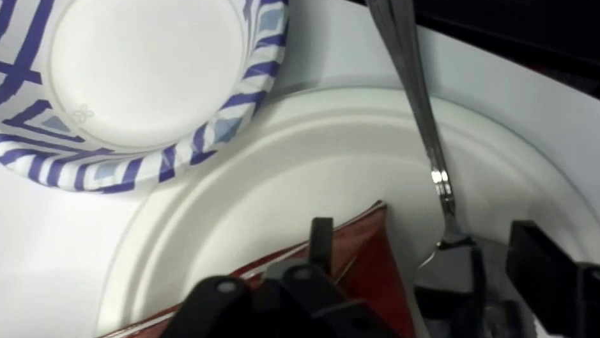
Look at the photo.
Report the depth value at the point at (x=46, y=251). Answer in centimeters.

About 23.0 cm.

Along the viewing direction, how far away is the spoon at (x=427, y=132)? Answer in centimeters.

About 20.8 cm.

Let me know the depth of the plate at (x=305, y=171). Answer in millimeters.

About 221 mm.

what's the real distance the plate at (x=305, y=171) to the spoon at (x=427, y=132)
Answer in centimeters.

About 5.8 cm.

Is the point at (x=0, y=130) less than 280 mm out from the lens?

Yes.

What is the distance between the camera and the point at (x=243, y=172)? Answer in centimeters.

About 21.6 cm.

